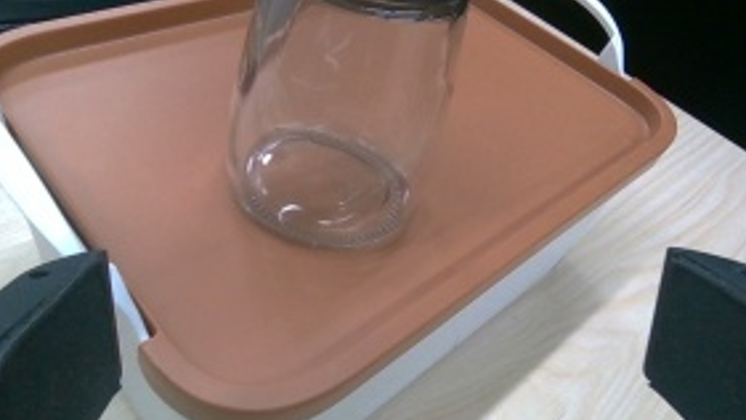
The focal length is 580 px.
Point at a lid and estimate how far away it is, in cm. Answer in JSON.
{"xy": [160, 166], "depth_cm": 19.1}
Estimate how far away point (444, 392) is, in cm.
25.7
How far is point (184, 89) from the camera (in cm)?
22.2
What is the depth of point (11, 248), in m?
0.266
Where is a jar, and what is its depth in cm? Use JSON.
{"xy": [346, 115], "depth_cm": 15.4}
